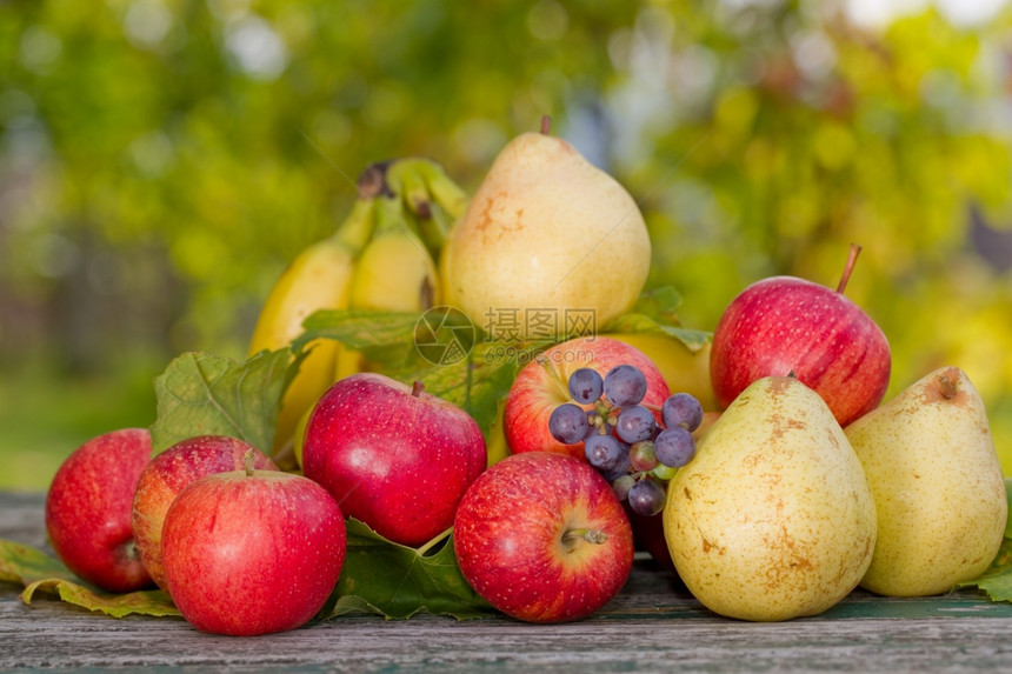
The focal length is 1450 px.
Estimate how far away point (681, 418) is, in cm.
53.2
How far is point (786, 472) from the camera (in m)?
0.508
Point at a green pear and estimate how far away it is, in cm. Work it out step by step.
Location: (772, 508)
Endpoints: (758, 619), (789, 376)
Size in the image = √((789 - 758)² + (619 - 376)²) = 245 px
Real size ≈ 8.6 cm
Depth = focal length · real size / size in the image = 1450 · 8.6 / 245 = 50.9 cm
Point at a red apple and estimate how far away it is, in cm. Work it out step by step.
Location: (392, 455)
Endpoints: (314, 408), (460, 495)
Size in the image = √((460 - 314)² + (495 - 408)²) = 170 px
Real size ≈ 6.4 cm
Depth = focal length · real size / size in the image = 1450 · 6.4 / 170 = 54.6 cm
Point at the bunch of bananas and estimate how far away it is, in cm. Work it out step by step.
Location: (359, 275)
Endpoints: (274, 454), (437, 165)
Size in the image = √((437 - 274)² + (454 - 165)²) = 332 px
Real size ≈ 16.5 cm
Depth = focal length · real size / size in the image = 1450 · 16.5 / 332 = 72.1 cm
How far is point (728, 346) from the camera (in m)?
0.588
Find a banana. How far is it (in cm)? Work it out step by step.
Location: (307, 298)
Endpoints: (274, 453), (359, 199)
Size in the image = √((359 - 274)² + (453 - 199)²) = 268 px
Real size ≈ 13.3 cm
Depth = focal length · real size / size in the image = 1450 · 13.3 / 268 = 72.0 cm
